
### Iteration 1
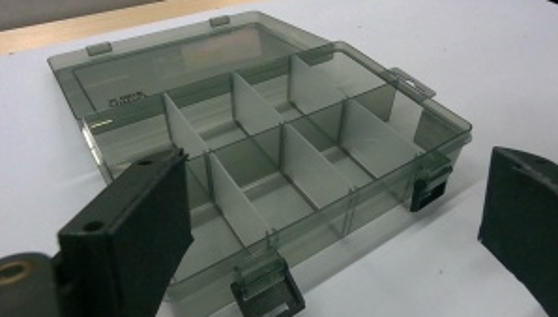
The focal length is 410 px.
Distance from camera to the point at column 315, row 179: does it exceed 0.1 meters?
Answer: Yes
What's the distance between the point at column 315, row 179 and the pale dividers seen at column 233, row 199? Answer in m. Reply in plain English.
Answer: The Euclidean distance from the point at column 315, row 179 to the pale dividers seen at column 233, row 199 measures 0.051 meters.
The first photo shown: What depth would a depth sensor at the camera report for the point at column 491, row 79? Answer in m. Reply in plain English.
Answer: Looking through the camera, the point at column 491, row 79 is about 0.367 meters away.

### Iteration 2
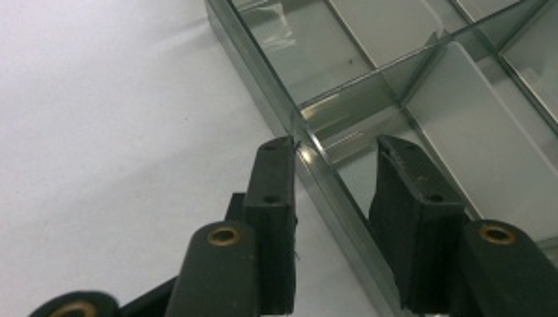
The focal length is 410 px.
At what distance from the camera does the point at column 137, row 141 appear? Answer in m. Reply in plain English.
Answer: The point at column 137, row 141 appears at a camera distance of 0.139 meters.
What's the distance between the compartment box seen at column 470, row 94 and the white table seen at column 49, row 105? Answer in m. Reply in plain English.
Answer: The compartment box seen at column 470, row 94 and the white table seen at column 49, row 105 sit about 0.135 meters from each other.
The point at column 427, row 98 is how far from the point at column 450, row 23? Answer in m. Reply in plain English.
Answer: Measured point to point, the point at column 450, row 23 and the point at column 427, row 98 are 0.054 meters apart.

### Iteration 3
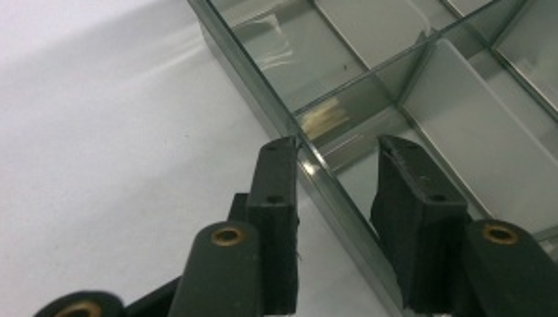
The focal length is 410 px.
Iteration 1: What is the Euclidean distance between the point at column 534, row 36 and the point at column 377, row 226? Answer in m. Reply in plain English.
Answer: Taking depth into account, the point at column 534, row 36 and the point at column 377, row 226 are 0.361 meters apart.
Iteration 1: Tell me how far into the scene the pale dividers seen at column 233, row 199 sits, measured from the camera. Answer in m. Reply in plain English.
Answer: From where the picture was taken, the pale dividers seen at column 233, row 199 is about 0.210 meters away.
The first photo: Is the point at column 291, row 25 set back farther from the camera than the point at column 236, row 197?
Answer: Yes
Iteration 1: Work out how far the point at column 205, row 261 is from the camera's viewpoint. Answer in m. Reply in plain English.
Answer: The z-distance from the camera to the point at column 205, row 261 is 0.218 meters.
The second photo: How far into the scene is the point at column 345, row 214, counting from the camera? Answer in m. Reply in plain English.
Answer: Along the camera's viewing axis, the point at column 345, row 214 is 0.084 meters out.
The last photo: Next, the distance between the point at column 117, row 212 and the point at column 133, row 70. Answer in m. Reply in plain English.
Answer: Going straight from the point at column 117, row 212 to the point at column 133, row 70 covers 0.055 meters.
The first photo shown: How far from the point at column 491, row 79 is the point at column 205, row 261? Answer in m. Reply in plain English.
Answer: Between the point at column 205, row 261 and the point at column 491, row 79, the distance is 0.309 meters.
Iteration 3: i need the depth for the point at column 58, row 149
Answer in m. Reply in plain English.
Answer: The estimated depth of the point at column 58, row 149 from the camera is 0.144 meters.
